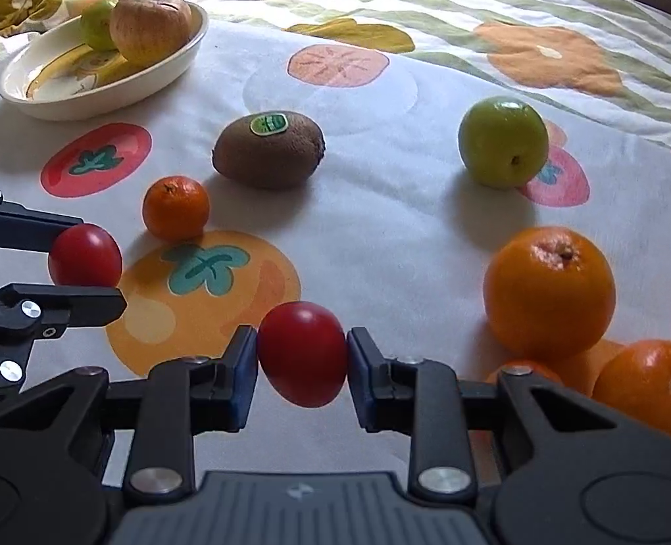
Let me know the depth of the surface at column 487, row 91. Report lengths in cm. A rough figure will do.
35 centimetres.
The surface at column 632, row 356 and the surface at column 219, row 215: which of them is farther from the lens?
The surface at column 219, row 215.
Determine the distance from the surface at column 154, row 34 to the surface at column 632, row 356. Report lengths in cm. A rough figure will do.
38 centimetres.
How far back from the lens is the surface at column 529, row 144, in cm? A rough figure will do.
25 centimetres.
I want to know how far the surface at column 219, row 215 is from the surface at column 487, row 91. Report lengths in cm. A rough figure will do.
23 centimetres.
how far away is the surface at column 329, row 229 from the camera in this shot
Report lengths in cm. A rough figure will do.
26 centimetres.
